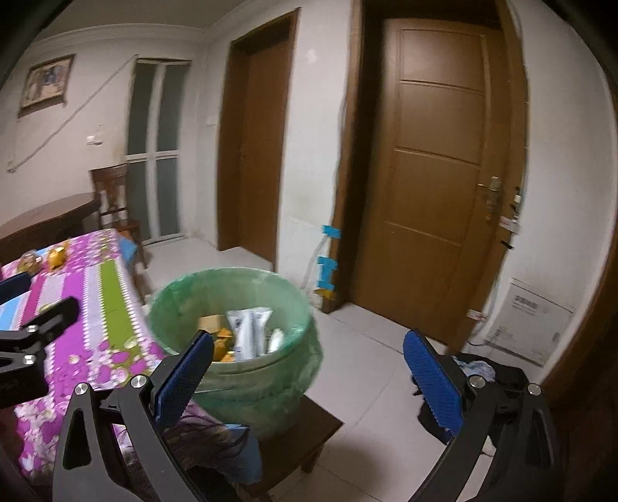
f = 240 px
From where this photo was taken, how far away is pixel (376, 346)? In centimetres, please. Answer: 125.4 cm
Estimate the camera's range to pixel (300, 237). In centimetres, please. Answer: 150.9 cm
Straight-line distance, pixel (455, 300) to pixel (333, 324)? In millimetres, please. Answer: 748 mm
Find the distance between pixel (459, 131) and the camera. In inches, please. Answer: 35.8 in
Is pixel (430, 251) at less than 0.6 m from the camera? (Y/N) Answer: N
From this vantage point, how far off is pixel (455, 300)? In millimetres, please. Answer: 1168 mm
